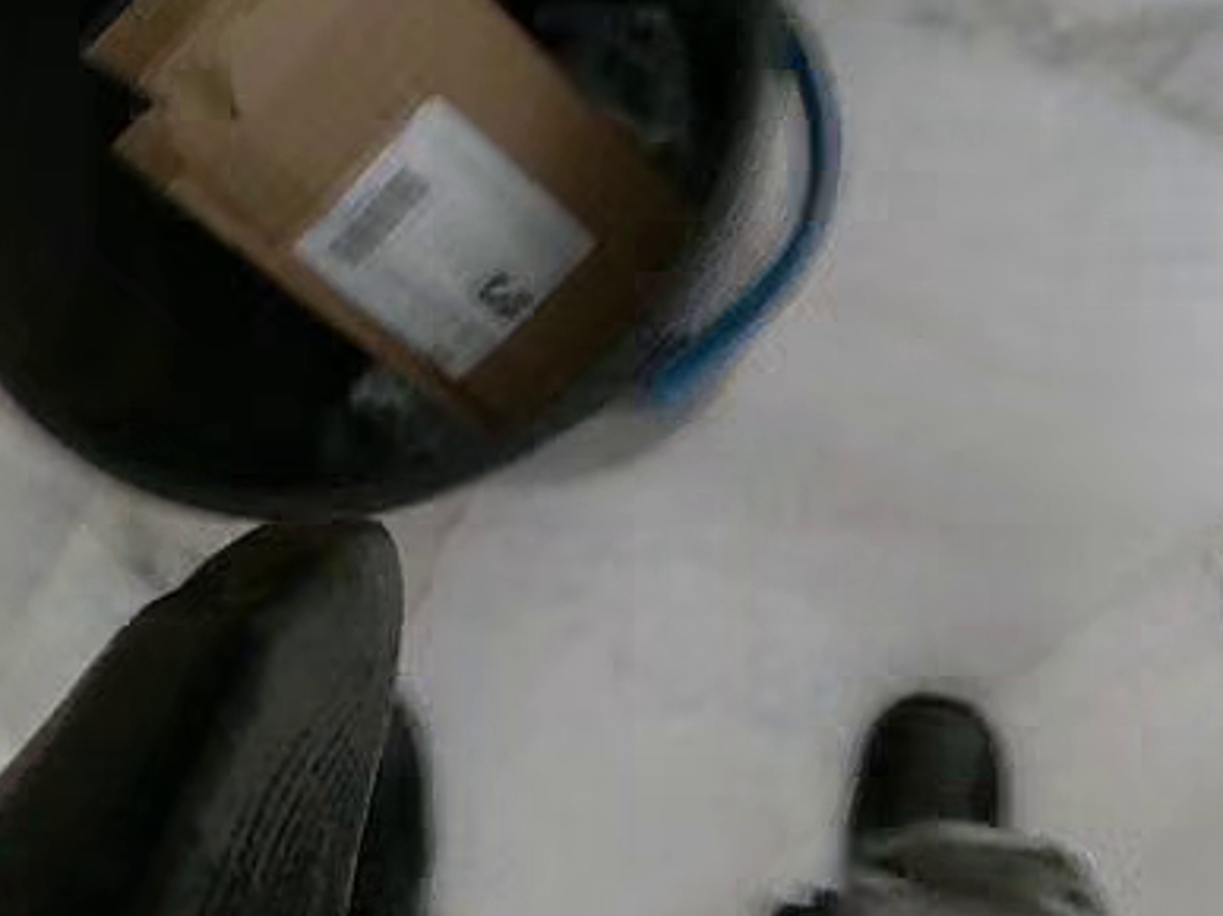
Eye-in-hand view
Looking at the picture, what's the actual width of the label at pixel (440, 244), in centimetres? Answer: 9.4
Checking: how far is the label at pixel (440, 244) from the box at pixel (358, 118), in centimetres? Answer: 6.2
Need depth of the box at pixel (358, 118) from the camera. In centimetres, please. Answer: 50.6
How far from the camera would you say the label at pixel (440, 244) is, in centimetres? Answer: 53.8
